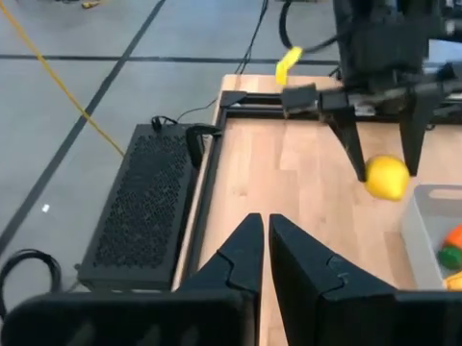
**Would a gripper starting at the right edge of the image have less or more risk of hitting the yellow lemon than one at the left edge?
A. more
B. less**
A

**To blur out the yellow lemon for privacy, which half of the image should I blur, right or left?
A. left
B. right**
B

